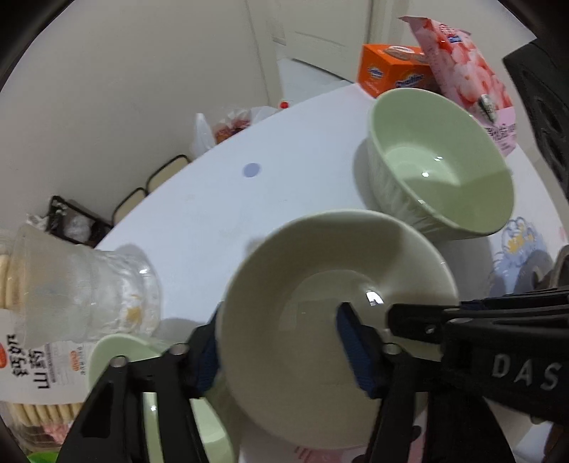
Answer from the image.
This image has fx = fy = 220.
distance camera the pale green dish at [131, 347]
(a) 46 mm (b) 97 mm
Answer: b
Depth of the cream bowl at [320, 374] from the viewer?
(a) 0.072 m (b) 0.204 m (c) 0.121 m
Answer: c
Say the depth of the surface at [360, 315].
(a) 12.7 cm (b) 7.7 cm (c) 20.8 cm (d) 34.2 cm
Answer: a
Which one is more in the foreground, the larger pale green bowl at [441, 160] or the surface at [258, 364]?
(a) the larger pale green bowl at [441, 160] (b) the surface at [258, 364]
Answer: b
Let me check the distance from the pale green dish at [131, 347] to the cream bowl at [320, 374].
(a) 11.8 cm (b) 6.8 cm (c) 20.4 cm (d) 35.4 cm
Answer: a
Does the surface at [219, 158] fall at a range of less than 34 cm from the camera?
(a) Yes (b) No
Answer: a
